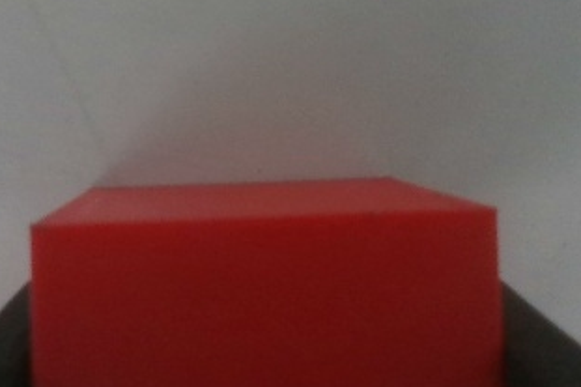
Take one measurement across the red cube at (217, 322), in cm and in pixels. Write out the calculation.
Actual span ~ 5.4 cm
Edge pixels: (32, 322), (501, 322)
Span in pixels = 501 - 32 = 469 px
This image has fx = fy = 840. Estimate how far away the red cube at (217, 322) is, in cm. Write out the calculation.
Distance = focal length * actual span / span in pixels = 840 * 5.4 / 469 = 9.7 cm
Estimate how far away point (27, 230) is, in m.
0.14
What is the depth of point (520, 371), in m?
0.09
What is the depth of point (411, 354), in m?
0.10
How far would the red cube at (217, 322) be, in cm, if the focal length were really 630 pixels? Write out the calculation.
Distance = focal length * actual span / span in pixels = 630 * 5.4 / 469 = 7.3 cm
